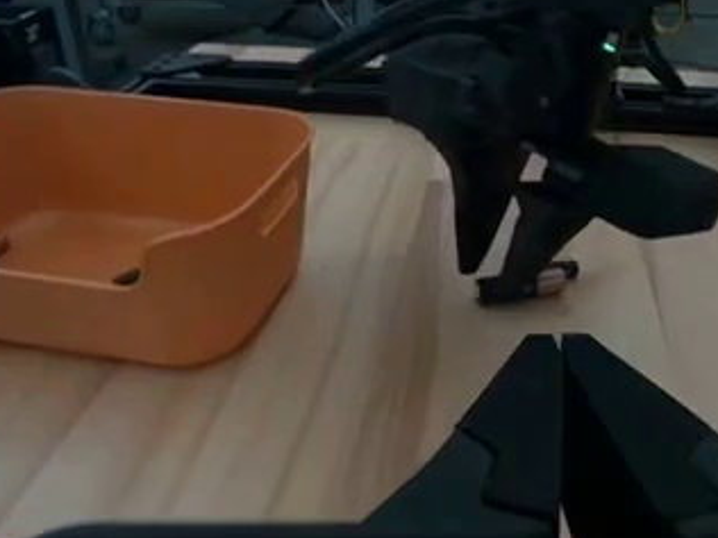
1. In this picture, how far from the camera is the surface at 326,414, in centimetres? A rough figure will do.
32
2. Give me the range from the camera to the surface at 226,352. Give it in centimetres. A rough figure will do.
35
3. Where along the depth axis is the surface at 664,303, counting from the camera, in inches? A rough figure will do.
15
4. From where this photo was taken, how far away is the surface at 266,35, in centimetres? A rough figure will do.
357
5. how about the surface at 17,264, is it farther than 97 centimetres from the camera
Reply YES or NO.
NO.
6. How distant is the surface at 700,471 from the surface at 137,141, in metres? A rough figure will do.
0.42
